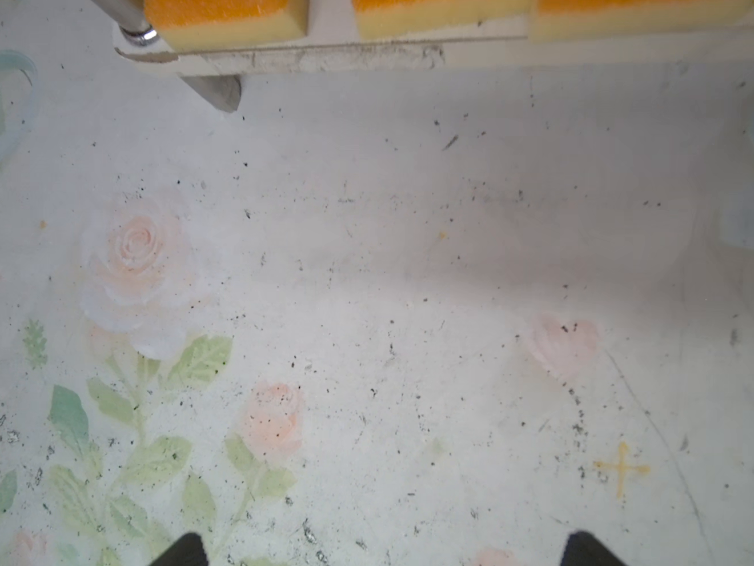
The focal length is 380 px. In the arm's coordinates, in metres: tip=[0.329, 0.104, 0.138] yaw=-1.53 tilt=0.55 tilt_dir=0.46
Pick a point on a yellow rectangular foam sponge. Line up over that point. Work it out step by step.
Yellow rectangular foam sponge: pixel (210, 10)
Going straight down, the gripper lands at: (442, 432)
Gap right in the picture ≈ -0.089 m
Gap up in the picture ≈ 0.178 m
Picture right, in the arm's axes = (cos(yaw), sin(yaw)) = (cos(-1.53), sin(-1.53)) = (0.041, -0.999)
Picture up, in the arm's axes = (-sin(yaw), cos(yaw)) = (0.999, 0.041)
Move = gap right · picture right + gap up · picture up = -0.089 · (0.041, -0.999) + 0.178 · (0.999, 0.041) = (0.174, 0.096) m
New position = tip + move = (0.329, 0.104) + (0.174, 0.096) = (0.503, 0.200) m
Distance to move = √(0.174² + 0.096²) = 0.199 m
Lined up to begin with (within 0.02 m)? 0.199 ≥ 0.02, so no
